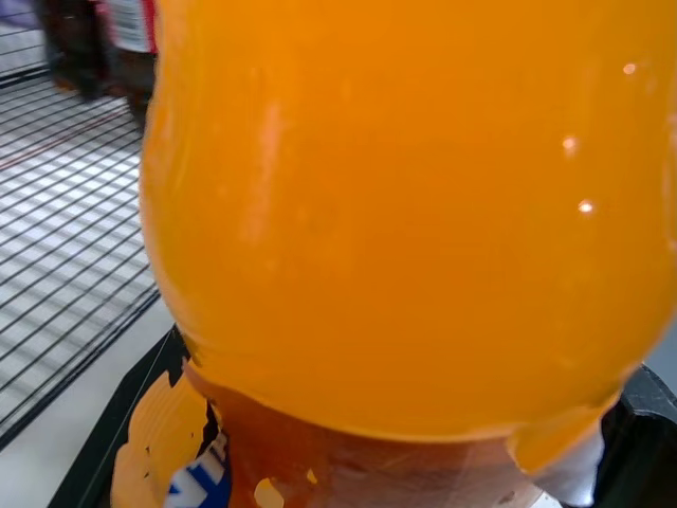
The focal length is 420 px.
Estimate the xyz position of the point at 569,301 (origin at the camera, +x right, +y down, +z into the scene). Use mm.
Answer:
(33, 7, 60)

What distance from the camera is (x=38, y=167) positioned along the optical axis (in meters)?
0.274

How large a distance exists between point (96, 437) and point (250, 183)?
0.148ft

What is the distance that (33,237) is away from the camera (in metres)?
0.227

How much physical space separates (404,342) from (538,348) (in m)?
0.021

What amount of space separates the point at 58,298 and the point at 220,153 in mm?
185

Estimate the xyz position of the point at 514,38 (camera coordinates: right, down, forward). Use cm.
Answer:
(2.2, -2.8, 5.2)

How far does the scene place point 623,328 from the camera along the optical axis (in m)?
0.064

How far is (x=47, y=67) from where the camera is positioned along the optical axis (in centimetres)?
33.1

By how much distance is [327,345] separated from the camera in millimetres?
61

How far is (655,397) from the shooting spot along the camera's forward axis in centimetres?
6.3

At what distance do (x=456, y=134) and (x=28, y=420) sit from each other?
184 millimetres

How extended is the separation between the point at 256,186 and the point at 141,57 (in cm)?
25.5

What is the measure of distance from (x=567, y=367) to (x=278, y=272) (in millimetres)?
46

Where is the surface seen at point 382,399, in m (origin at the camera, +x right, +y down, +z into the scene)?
(0.006, 0.021, 0.061)

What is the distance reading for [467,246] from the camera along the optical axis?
0.059m

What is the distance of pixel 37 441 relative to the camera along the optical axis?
5.92 inches

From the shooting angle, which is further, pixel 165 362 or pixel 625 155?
pixel 165 362

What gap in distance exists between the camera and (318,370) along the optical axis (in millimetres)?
62
